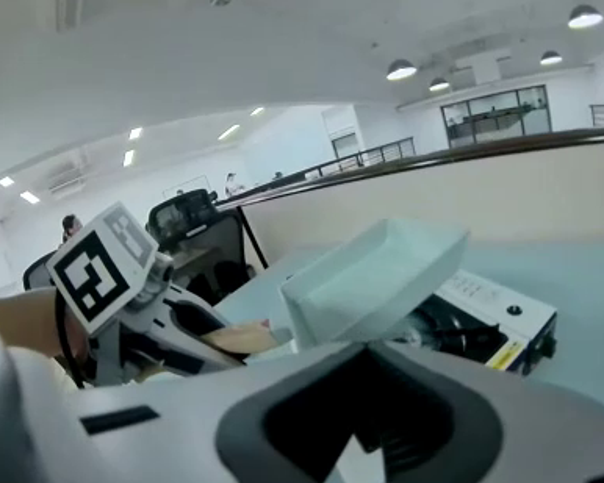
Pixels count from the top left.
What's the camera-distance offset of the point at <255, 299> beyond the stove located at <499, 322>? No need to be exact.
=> about 57 cm
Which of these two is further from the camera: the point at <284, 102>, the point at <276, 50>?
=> the point at <284, 102>
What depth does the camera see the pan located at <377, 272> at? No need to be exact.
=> about 30 cm
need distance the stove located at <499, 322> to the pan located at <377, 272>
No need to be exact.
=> about 18 cm
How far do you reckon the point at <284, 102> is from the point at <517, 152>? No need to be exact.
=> about 377 cm
